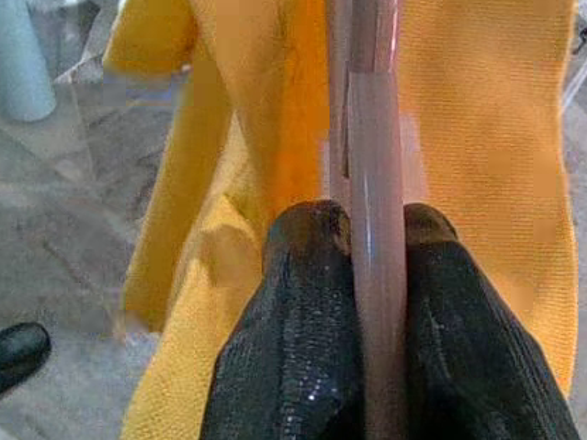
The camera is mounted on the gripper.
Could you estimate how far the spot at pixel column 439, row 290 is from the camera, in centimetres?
6.7

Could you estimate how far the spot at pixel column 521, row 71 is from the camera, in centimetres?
13.1

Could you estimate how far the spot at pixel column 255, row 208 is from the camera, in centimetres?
12.0

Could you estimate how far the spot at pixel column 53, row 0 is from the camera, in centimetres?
110.2

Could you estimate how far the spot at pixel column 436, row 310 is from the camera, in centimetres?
6.4

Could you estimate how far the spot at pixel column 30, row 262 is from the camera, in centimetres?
86.3

